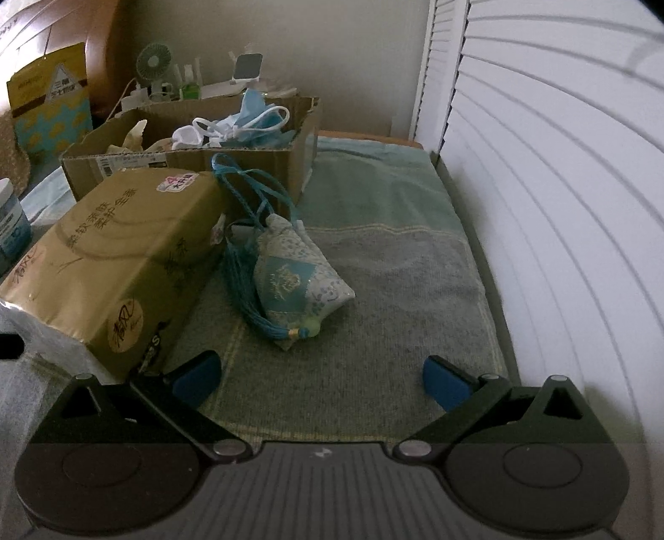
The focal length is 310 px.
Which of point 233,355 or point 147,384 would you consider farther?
point 233,355

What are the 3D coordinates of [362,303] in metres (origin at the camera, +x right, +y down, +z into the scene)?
(0.017, 0.018, 0.172)

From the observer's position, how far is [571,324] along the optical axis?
119mm

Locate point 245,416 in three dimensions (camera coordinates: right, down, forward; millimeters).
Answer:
(-39, 66, 127)

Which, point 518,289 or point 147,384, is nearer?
point 147,384

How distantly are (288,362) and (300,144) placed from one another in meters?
0.150

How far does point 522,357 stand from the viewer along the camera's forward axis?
15.9cm

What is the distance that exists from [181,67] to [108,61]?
0.793 feet

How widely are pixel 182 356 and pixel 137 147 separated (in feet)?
0.775

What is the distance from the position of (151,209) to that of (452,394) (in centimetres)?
16.1

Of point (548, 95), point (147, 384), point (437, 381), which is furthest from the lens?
point (548, 95)

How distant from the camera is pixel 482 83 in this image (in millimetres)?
243

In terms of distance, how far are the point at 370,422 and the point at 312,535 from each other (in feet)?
0.335

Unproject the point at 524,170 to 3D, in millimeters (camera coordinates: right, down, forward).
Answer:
(132, -69, 179)

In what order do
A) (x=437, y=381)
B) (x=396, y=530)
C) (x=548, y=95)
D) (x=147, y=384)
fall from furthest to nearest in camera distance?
(x=548, y=95)
(x=437, y=381)
(x=147, y=384)
(x=396, y=530)

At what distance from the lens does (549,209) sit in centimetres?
14.9

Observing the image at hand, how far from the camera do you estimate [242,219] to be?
213 mm

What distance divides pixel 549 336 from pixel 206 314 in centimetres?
19.0

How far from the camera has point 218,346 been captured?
15.2 cm

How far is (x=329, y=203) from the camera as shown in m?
0.249

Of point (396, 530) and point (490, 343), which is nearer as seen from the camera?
point (396, 530)

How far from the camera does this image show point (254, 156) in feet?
0.604

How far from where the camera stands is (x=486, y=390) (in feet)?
0.261
